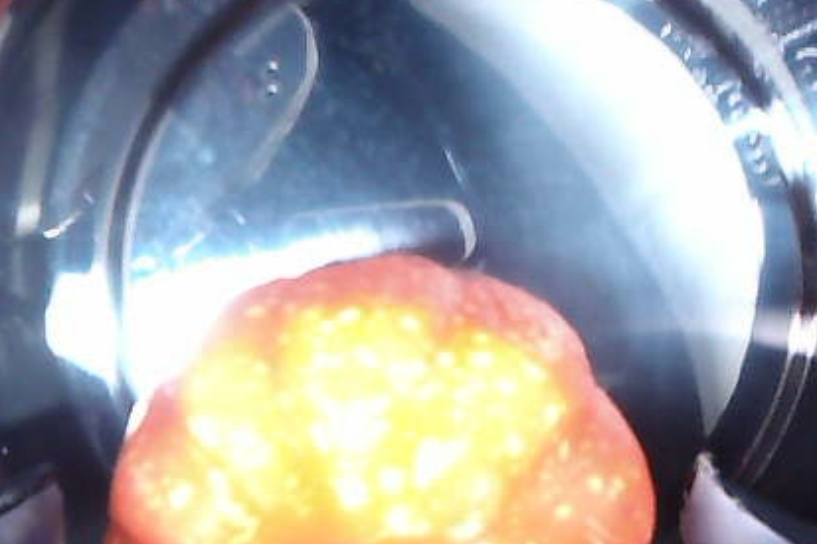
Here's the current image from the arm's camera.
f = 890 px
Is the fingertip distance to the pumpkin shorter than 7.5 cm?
Yes.

